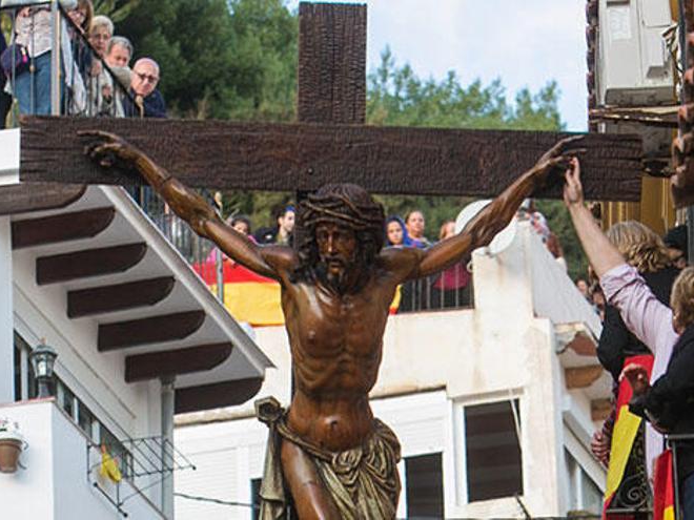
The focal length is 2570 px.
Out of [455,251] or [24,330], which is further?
[24,330]

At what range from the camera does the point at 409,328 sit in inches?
1582

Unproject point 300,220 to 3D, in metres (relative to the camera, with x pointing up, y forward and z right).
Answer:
(0.15, 9.73, -0.18)

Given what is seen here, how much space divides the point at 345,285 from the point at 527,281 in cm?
3065

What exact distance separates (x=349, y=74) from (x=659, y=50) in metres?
6.27

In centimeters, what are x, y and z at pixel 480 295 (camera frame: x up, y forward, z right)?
(-56, 4032, 208)

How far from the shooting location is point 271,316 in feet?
130

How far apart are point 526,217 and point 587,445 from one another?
3.67 meters

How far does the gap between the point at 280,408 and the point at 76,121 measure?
1460 mm

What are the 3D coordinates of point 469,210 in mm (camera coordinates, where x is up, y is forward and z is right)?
(654, 34035, 1621)

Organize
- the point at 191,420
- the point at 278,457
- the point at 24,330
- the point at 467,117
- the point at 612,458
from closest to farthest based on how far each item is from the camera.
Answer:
1. the point at 278,457
2. the point at 612,458
3. the point at 24,330
4. the point at 191,420
5. the point at 467,117

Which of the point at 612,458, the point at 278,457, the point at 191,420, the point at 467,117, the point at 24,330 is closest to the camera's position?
the point at 278,457

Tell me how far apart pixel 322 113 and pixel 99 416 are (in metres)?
13.9

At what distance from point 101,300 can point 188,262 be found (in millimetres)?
2450

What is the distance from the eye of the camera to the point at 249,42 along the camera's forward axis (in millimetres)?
49589

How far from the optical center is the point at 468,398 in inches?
1586

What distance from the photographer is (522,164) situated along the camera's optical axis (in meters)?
10.4

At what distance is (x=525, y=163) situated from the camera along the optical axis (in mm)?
10400

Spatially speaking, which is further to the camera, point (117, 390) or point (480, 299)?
point (480, 299)

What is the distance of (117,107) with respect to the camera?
22.7 metres

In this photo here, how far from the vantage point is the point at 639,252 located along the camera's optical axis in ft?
36.5

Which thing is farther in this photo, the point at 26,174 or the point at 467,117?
the point at 467,117

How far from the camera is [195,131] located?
10.5 metres
